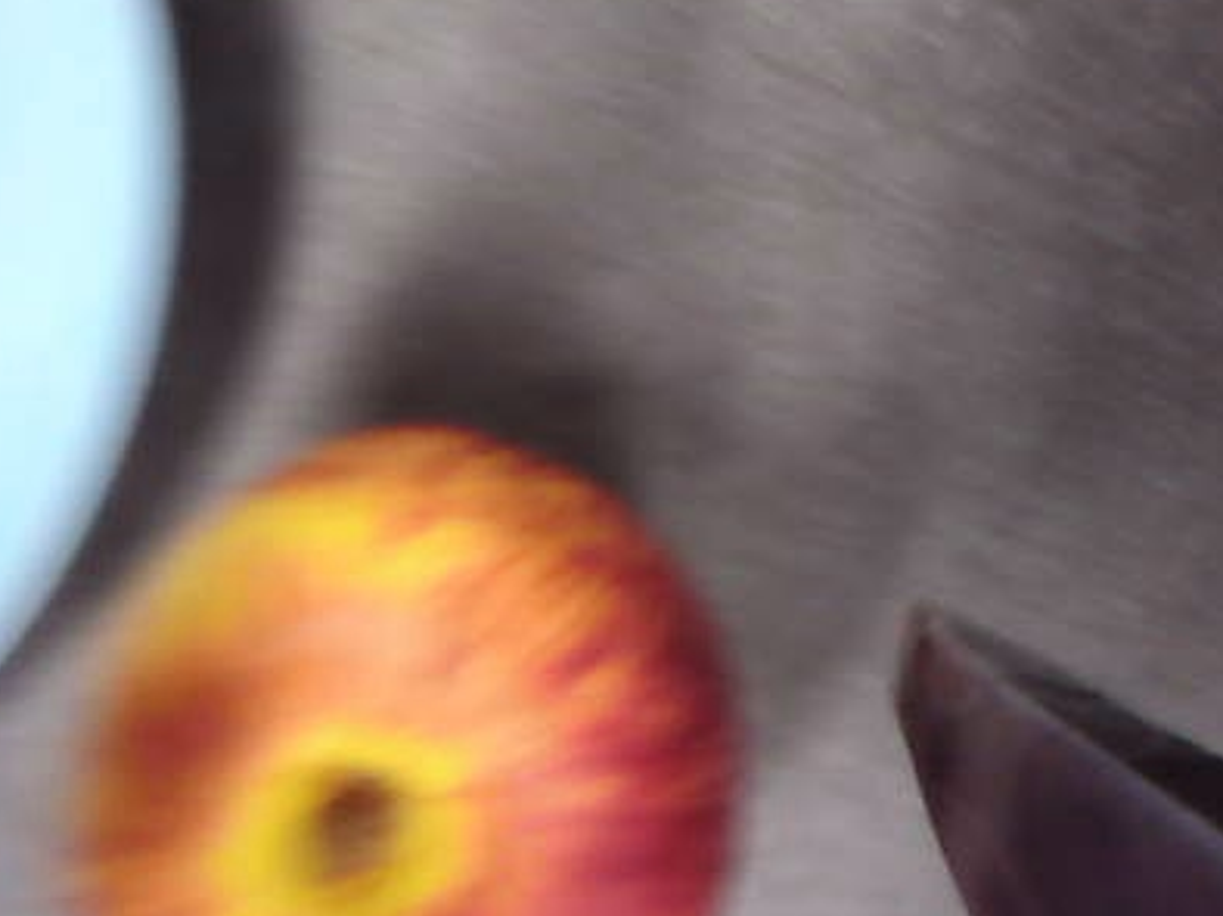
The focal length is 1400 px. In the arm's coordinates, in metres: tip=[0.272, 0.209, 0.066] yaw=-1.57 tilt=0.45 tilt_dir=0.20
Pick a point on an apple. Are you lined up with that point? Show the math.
Apple: pixel (408, 771)
Spot straight below the gripper: (420, 641)
Error right in the picture ≈ 0.000 m
Error up in the picture ≈ -0.012 m
Picture right, in the arm's axes = (cos(yaw), sin(yaw)) = (cos(-1.57), sin(-1.57)) = (0.001, -1.000)
Picture up, in the arm's axes = (-sin(yaw), cos(yaw)) = (1.000, 0.001)
Move = error right * picture right + error up * picture up = 0.000 * (0.001, -1.000) + (-0.012) * (1.000, 0.001) = (-0.012, 0.000) m
New position = tip + move = (0.272, 0.209) + (-0.012, 0.000) = (0.260, 0.209) m
Length of the move = sqrt((-0.012)^2 + 0.000^2) = 0.012 m
Lined up (within 0.02 m)? 0.012 < 0.02, so yes
